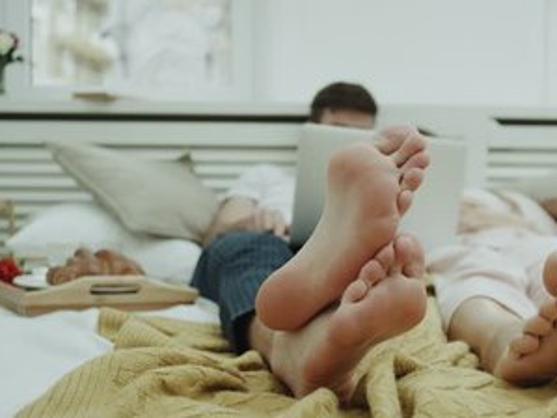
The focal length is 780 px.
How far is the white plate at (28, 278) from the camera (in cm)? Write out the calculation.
Edges: (12, 281), (47, 277)
Physical size ≈ 6.3 cm
Size in the image = √((47 - 12)² + (281 - 277)²) = 35 px
Depth = focal length × physical size / size in the image = 780 × 6.3 / 35 = 140.4 cm
